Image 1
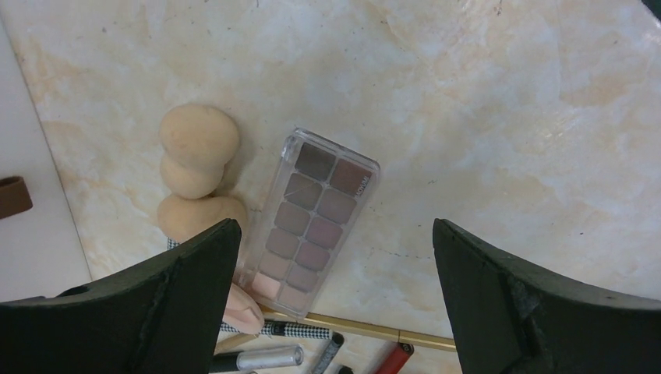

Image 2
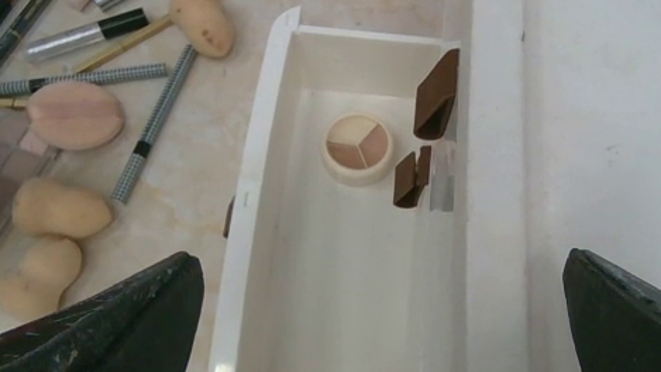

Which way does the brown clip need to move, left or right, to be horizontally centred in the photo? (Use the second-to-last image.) Right
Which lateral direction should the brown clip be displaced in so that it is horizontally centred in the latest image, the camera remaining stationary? Left
